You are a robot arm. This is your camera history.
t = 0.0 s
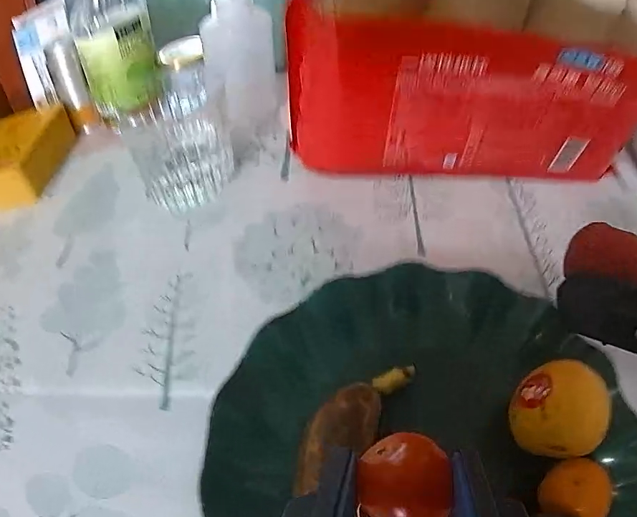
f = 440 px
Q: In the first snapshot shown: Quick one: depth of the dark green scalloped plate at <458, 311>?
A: 25.1 cm.
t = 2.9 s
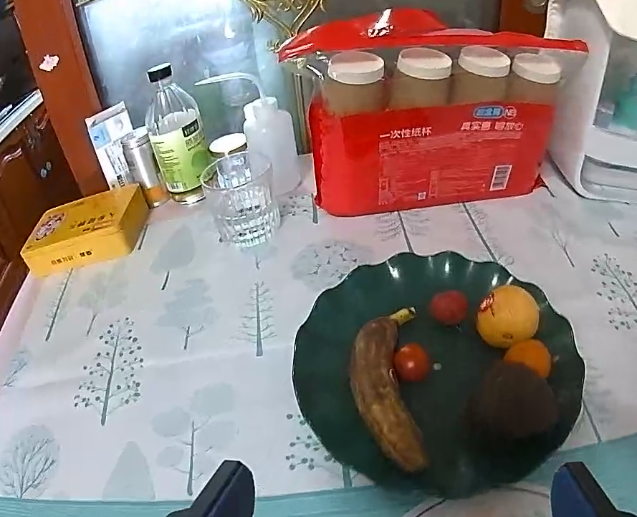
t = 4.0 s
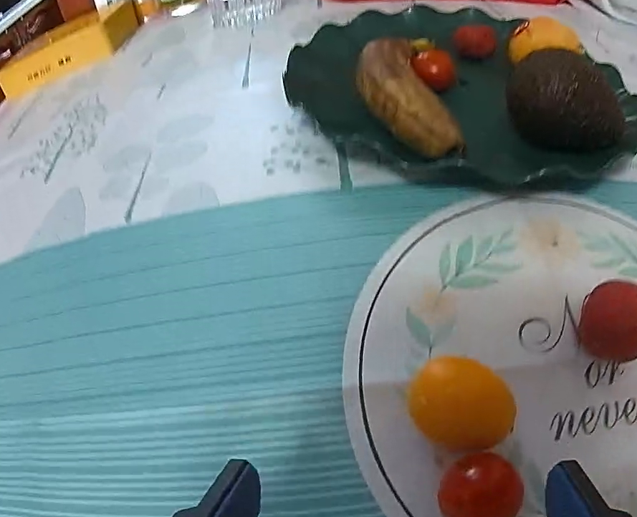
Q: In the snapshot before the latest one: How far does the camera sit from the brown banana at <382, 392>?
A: 30.7 cm.
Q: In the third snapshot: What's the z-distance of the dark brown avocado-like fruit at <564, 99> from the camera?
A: 19.6 cm.
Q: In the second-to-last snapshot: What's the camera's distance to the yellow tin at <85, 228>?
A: 53.4 cm.
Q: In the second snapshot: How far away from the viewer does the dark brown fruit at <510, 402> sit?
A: 26.6 cm.
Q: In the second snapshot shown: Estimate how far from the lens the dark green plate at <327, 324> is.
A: 38.8 cm.
